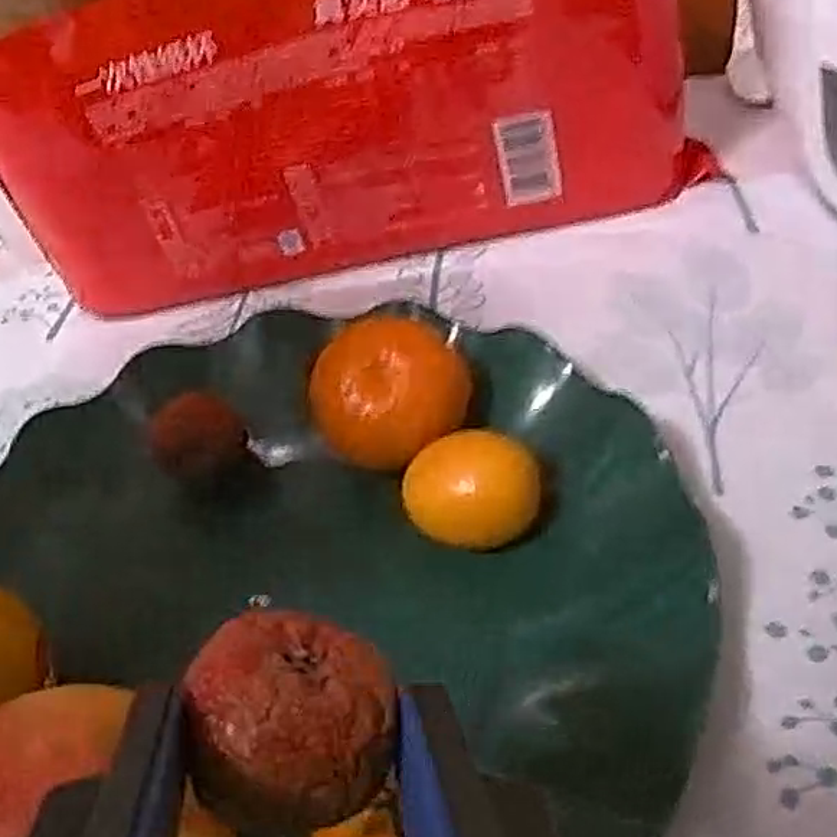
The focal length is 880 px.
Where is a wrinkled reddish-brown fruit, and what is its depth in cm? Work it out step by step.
Position in the image: (287, 715)
Opposite edges: (188, 724), (396, 724)
Size in the image = 396 - 188 = 208 px
Real size: about 2.8 cm
Depth = focal length * real size / size in the image = 880 * 2.8 / 208 = 11.8 cm
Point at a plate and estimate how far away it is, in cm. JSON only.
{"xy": [589, 585], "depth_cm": 20.8}
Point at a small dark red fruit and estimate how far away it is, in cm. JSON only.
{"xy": [196, 434], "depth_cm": 26.8}
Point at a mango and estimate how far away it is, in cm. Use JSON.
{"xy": [13, 772], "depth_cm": 15.2}
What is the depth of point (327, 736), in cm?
10.9
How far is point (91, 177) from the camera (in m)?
0.321
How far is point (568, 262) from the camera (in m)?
0.320
